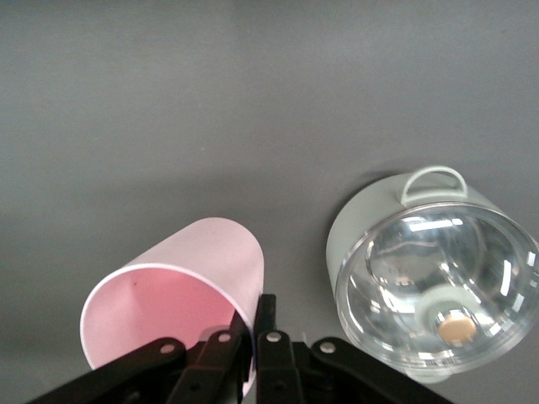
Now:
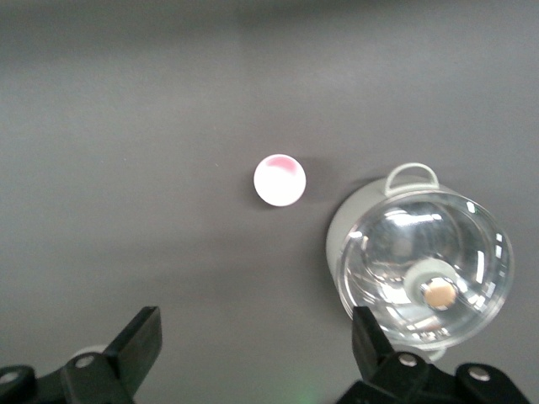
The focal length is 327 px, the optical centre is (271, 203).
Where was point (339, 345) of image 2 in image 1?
hidden
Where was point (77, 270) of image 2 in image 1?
[52, 258]
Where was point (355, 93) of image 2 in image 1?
[373, 67]
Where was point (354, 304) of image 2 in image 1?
[354, 323]
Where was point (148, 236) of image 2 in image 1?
[127, 225]
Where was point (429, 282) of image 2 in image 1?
[445, 313]
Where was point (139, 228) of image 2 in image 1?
[116, 217]
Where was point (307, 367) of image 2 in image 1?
hidden
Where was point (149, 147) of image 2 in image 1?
[123, 126]
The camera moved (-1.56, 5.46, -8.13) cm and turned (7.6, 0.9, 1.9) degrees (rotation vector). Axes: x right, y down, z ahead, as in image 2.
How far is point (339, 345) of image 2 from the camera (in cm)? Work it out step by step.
Match in image 1: hidden, so can't triangulate
Depth ~ 63.6 cm
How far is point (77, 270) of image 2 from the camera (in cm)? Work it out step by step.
Match in image 1: (52, 258)
Lens distortion: small
Corrected for the turn = (52, 258) rotated by (-7.6, -0.9, -1.9) degrees = (40, 313)
Parallax in y = 313 - 270 = 43 px
Pixels from centre = 313 - 203 = 110 px
Depth = (focal length * move down - pixels from centre * move ahead) / parallax = (327 * 5.46 - 110 * (-8.13)) / 43 = (1785.42 - (-894.3)) / 43 = 2679.72 / 43 = 62.3 cm
